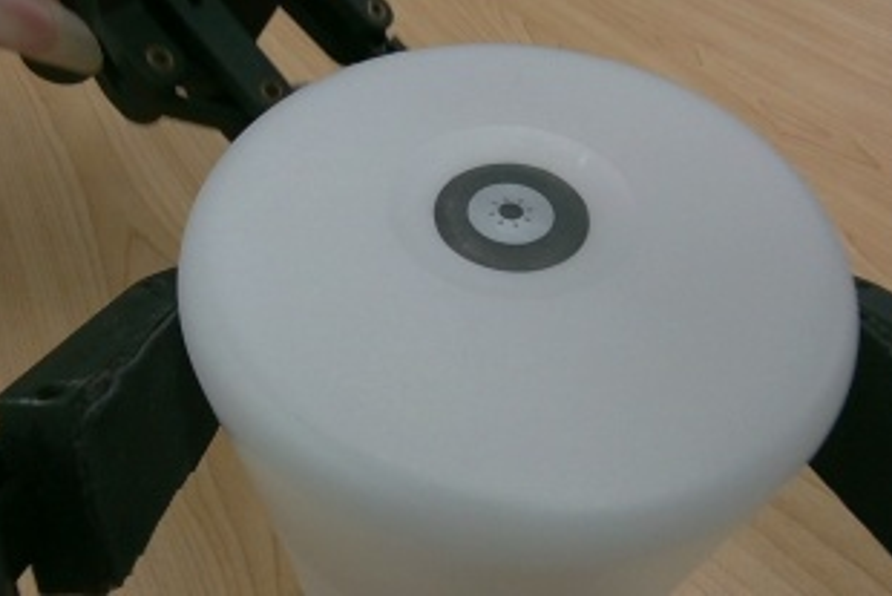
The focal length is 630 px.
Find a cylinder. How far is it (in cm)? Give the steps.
Position in the image: (507, 338)
Edges: (182, 321), (856, 321)
Apparent size = 856 − 182 = 674 px
Physical size ≈ 7.0 cm
Distance = focal length × physical size / apparent size = 630 × 7.0 / 674 = 6.5 cm
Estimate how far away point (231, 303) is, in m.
0.06
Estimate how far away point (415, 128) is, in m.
0.08
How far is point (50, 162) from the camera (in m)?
0.27
